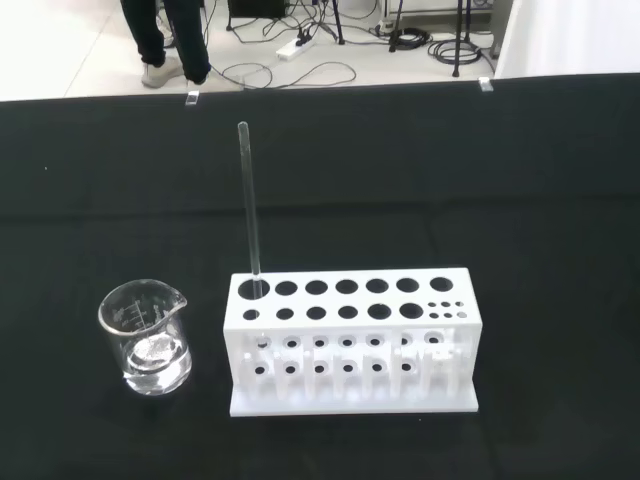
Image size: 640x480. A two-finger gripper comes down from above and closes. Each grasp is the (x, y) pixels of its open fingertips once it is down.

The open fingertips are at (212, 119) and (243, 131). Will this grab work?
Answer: No

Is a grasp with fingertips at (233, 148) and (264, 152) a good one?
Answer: Yes

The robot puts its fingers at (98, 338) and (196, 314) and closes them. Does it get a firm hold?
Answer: Yes

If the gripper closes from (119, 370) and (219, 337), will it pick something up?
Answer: No

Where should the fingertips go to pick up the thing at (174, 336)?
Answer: [[98, 342], [195, 308]]

